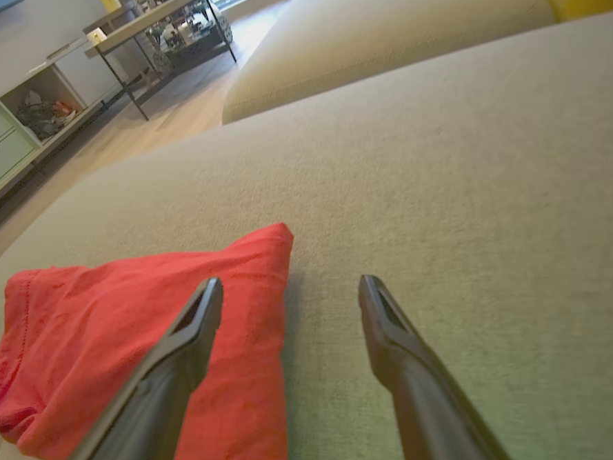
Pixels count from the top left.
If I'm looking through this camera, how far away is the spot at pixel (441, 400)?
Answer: Approximately 2.7 in.
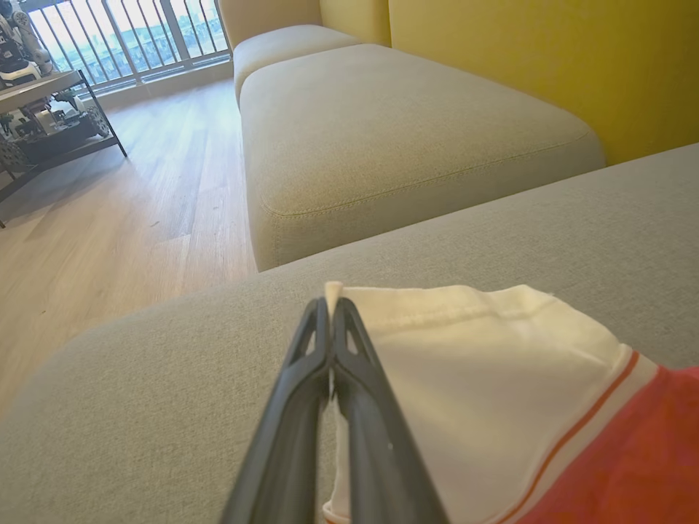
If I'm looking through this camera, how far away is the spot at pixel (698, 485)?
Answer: Approximately 5.7 in.
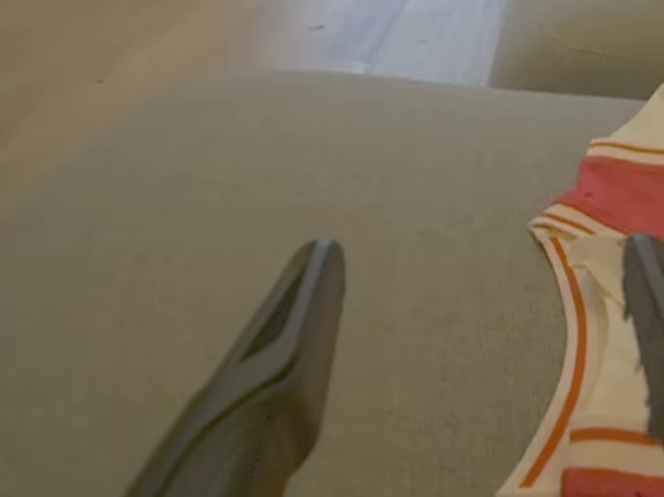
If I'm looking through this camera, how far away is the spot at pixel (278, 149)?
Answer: Approximately 15.9 in.
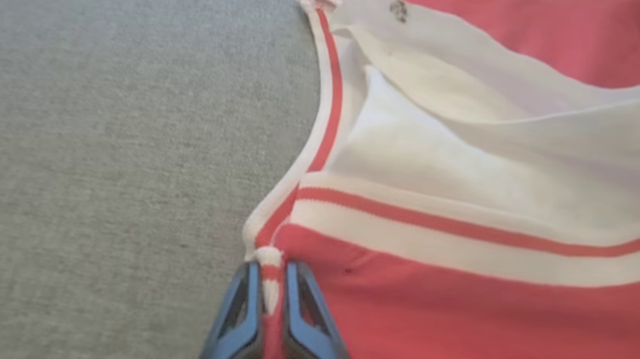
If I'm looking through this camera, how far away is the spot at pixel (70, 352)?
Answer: Approximately 3.4 in.
